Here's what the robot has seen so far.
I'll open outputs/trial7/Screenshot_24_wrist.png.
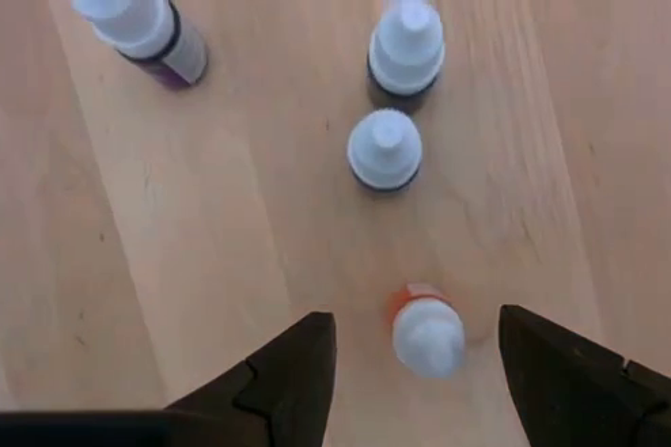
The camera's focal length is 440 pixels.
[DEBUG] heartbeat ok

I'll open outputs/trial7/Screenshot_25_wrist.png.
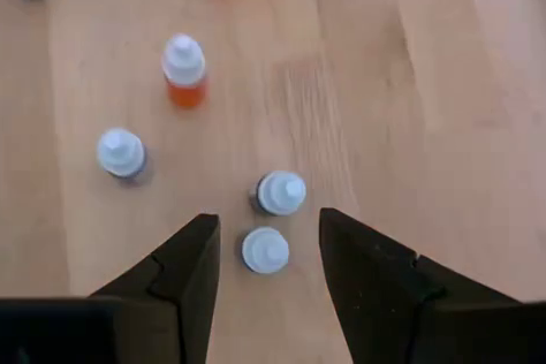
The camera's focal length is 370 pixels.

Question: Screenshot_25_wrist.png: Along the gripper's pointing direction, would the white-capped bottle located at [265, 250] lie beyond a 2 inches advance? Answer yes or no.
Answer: No.

